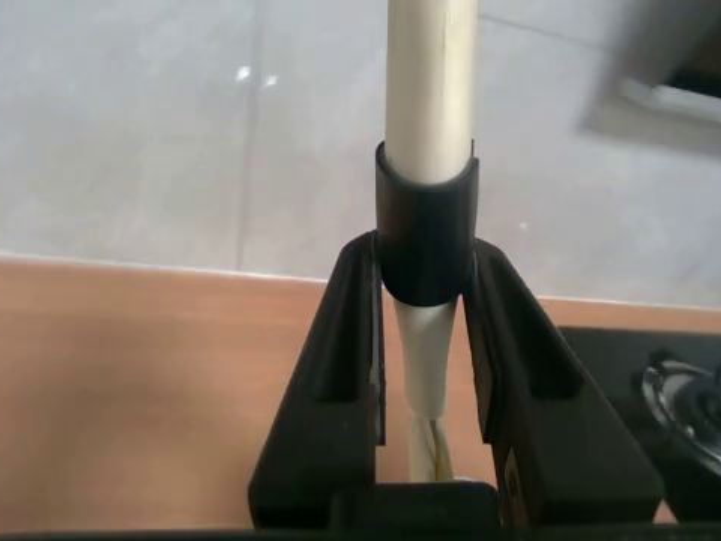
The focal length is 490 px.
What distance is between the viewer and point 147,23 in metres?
0.495

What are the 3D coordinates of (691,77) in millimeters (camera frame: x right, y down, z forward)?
(379, -221, 540)

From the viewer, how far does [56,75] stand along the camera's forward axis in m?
0.512

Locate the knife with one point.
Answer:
(433, 90)

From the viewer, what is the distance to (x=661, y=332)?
2.473ft

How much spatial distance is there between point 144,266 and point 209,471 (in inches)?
12.21

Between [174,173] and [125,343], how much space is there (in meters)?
0.205

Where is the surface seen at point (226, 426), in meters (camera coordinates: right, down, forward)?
(-0.137, 0.159, 0.508)

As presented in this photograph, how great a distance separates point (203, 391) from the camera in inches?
20.98

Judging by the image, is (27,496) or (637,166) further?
(637,166)

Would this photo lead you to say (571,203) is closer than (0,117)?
No

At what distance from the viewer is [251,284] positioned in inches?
26.86

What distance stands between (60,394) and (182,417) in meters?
0.118

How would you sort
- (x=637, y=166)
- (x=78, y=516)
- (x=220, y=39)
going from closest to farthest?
1. (x=78, y=516)
2. (x=220, y=39)
3. (x=637, y=166)

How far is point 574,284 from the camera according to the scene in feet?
2.640

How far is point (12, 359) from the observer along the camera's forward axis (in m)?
0.510

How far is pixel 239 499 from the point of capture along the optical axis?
45.1 cm

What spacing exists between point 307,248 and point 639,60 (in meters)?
0.476
